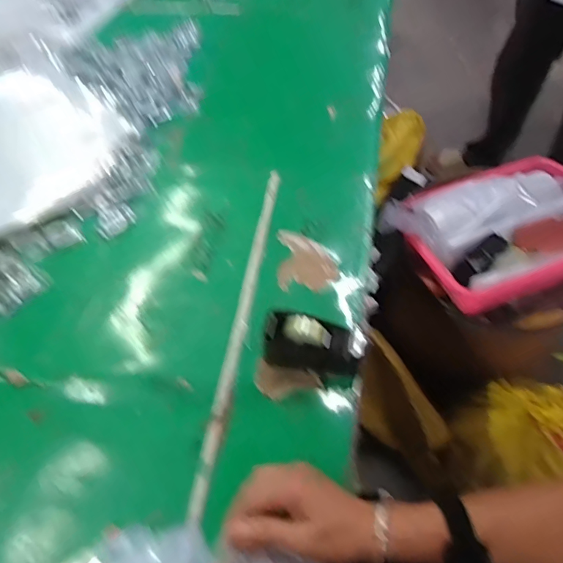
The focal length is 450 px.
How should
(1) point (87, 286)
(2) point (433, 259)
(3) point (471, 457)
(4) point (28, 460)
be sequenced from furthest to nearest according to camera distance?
(3) point (471, 457)
(2) point (433, 259)
(1) point (87, 286)
(4) point (28, 460)

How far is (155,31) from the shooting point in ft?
2.854

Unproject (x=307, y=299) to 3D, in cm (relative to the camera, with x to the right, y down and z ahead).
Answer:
(3.6, 2.2, 58.5)

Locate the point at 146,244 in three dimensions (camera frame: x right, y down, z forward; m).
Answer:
(-0.190, -0.053, 0.643)

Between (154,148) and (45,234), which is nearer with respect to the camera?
(45,234)

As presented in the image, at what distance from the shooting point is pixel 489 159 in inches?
52.08

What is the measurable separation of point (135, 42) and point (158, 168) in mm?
325

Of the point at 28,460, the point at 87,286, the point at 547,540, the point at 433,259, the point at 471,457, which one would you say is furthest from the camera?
the point at 471,457

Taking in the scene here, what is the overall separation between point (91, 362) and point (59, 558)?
201 mm

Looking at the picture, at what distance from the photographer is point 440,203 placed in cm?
77.5

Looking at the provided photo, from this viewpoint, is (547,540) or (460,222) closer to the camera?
(547,540)

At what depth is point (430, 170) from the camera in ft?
4.626

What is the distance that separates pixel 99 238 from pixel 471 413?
0.714m

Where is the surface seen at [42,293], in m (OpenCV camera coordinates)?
(-0.317, 0.014, 0.614)

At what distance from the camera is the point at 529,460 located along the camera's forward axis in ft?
2.522

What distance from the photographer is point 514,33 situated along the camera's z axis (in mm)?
1003

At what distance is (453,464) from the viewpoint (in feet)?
2.709

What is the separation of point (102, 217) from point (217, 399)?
331mm

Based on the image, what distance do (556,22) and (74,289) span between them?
1.072m

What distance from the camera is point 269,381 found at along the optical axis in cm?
53.0

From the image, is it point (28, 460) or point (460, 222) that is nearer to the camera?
point (28, 460)

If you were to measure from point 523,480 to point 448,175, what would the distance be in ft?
3.009

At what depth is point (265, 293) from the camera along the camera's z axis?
58.4 cm
